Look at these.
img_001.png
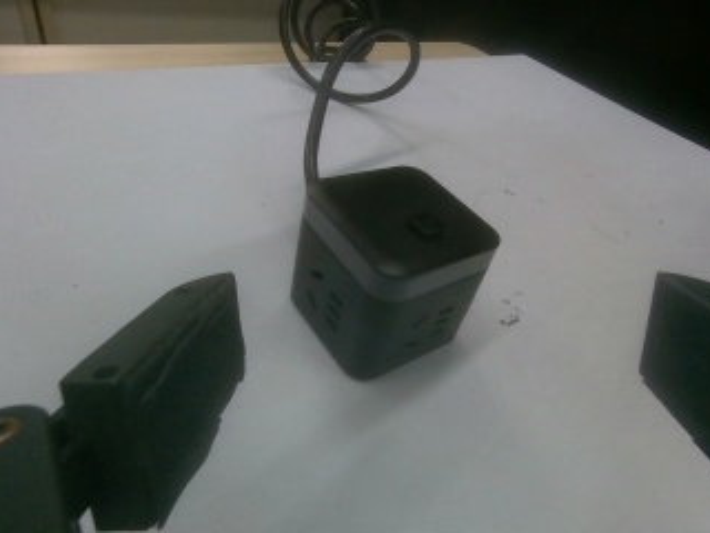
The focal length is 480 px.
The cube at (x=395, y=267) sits 15.6 centimeters from the camera.
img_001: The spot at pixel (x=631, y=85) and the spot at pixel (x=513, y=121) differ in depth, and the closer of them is the spot at pixel (x=513, y=121).
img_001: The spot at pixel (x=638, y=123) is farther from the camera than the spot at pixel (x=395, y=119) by 12.4 centimeters.
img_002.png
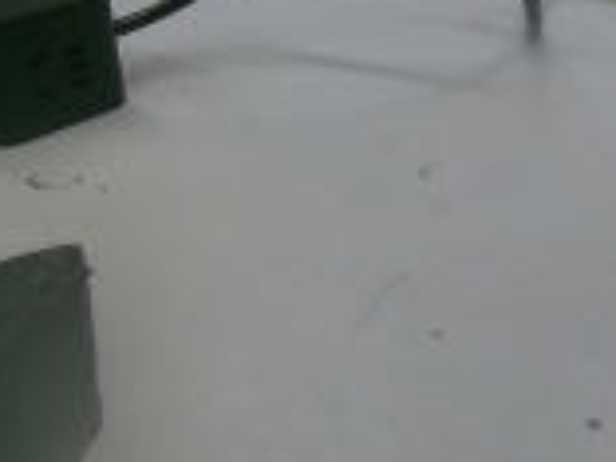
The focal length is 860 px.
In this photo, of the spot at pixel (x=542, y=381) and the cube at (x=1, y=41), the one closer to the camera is the spot at pixel (x=542, y=381).
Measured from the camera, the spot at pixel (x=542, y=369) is 19.8 centimeters away.
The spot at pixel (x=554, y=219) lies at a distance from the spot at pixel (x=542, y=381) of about 7.4 centimeters.
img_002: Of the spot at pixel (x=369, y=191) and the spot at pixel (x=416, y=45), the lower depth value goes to the spot at pixel (x=369, y=191).
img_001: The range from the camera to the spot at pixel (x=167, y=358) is 6.4 centimeters.
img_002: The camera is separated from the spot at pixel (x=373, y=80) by 35.6 centimeters.
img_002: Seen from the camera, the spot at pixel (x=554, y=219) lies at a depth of 25.5 centimeters.
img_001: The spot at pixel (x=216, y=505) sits 14.8 centimeters from the camera.
